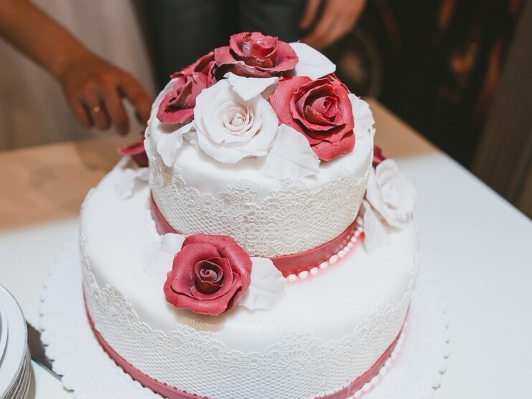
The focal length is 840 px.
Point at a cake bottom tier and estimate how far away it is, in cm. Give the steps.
Location: (239, 340)
Endpoints: (84, 287), (391, 349)
Size in the image = sqrt((391 - 84)**2 + (349 - 287)**2) = 313 px
Real size ~ 26.7 cm
Distance from the camera = focal length * real size / size in the image = 840 * 26.7 / 313 = 71.7 cm
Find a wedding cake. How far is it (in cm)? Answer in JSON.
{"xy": [253, 240], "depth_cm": 68.9}
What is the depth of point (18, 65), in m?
1.18
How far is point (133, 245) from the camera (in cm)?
75.1
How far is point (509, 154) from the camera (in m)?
1.08
